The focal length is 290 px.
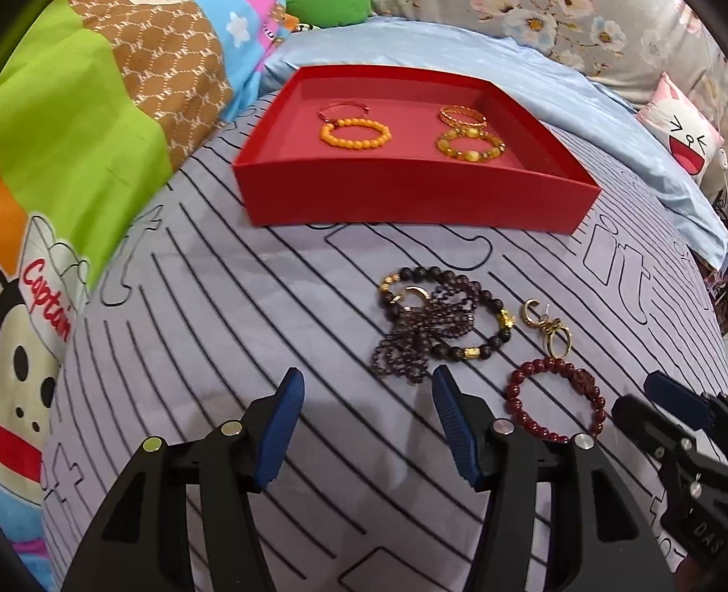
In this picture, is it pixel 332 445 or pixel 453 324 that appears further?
pixel 453 324

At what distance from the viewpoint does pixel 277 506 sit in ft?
0.319

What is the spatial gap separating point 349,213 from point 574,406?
6.91 inches

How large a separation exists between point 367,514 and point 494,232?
7.21 inches

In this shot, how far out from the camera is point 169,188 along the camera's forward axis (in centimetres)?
20.3

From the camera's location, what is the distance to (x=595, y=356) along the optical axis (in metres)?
0.135

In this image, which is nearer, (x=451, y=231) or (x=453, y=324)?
(x=453, y=324)

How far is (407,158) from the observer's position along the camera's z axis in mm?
136

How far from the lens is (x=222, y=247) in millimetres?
168

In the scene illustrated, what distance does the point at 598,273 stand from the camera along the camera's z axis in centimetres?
16.8

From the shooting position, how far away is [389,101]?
296mm

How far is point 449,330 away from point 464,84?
0.327 meters

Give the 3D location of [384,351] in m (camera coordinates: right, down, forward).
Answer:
(0.010, 0.027, 0.137)

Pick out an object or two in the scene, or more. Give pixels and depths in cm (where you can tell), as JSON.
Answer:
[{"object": "amber bracelet", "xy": [470, 144]}, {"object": "monkey-print quilt", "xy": [62, 179]}, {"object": "dark red bead bracelet", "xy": [553, 404]}, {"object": "purple strand", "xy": [459, 319]}, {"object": "cat-face pillow", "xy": [684, 132]}, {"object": "red tray", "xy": [412, 198], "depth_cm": 16.0}]

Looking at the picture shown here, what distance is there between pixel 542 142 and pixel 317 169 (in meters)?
0.210

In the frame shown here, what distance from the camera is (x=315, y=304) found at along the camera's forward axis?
0.149 m

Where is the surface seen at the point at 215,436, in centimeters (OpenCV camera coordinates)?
(-4.3, 4.1, 6.9)

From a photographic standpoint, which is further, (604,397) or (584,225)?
(584,225)
